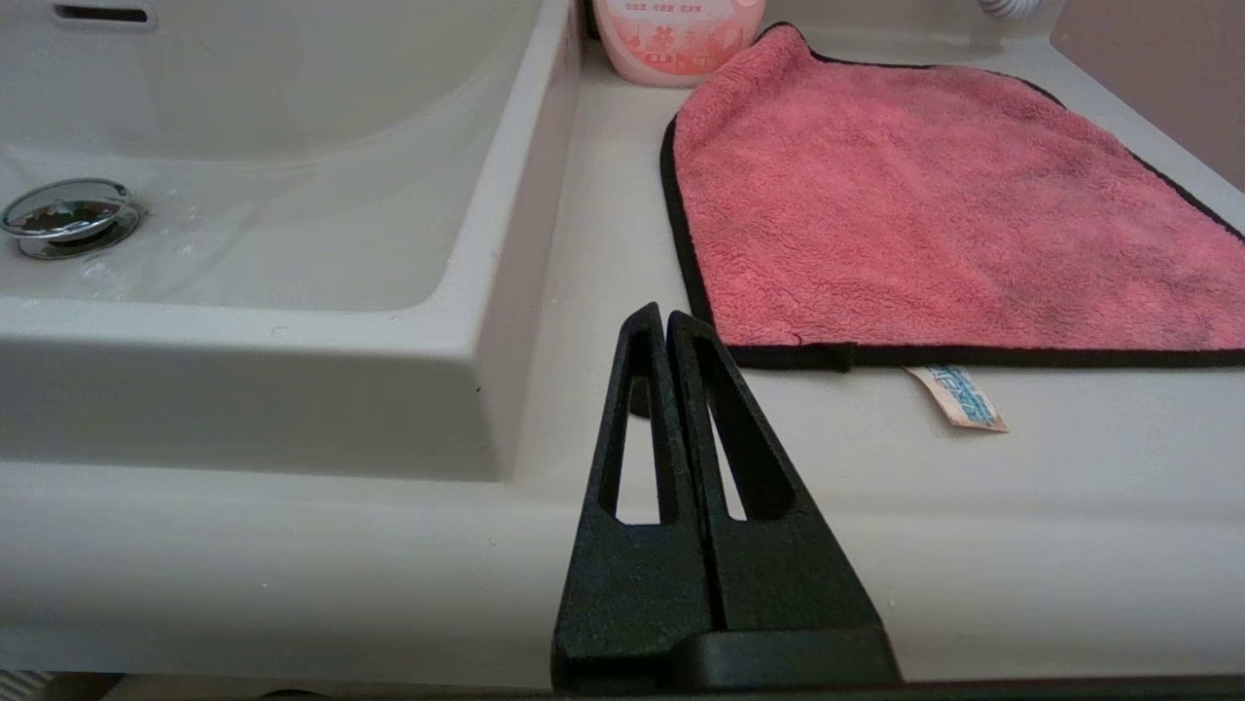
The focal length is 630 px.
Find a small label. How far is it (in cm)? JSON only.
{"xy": [970, 412], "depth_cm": 21.7}
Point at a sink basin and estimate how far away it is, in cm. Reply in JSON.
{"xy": [292, 334], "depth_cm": 16.0}
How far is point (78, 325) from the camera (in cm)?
15.7
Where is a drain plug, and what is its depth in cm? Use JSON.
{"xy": [71, 217], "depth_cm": 36.7}
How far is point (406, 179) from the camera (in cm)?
36.7
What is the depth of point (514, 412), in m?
0.20
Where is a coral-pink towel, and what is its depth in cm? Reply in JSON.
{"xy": [918, 222], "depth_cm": 30.1}
